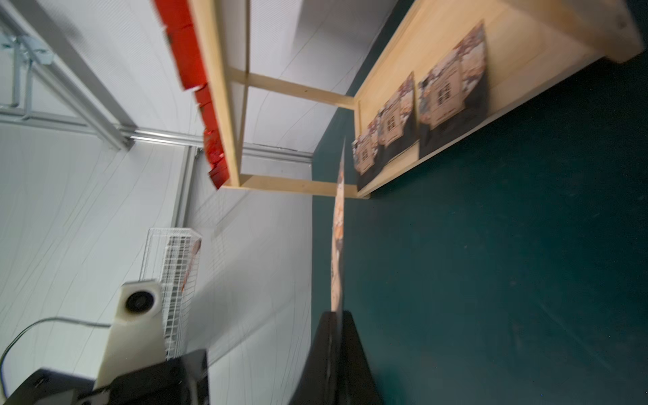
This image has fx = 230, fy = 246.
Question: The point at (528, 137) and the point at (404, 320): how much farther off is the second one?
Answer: The point at (404, 320) is 4.1 inches farther back.

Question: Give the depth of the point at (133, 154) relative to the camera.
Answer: I'd say 27.1 inches.

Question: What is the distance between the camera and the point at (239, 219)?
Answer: I'd estimate 29.1 inches.

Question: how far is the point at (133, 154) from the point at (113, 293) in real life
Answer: About 14.6 inches apart.

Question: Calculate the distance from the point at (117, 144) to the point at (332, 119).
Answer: My estimate is 24.5 inches.

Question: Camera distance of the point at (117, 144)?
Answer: The camera is 25.5 inches from the point at (117, 144).

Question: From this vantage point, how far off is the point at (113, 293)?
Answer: The depth is 23.6 inches.

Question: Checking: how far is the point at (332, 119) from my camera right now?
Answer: About 24.2 inches from the camera.

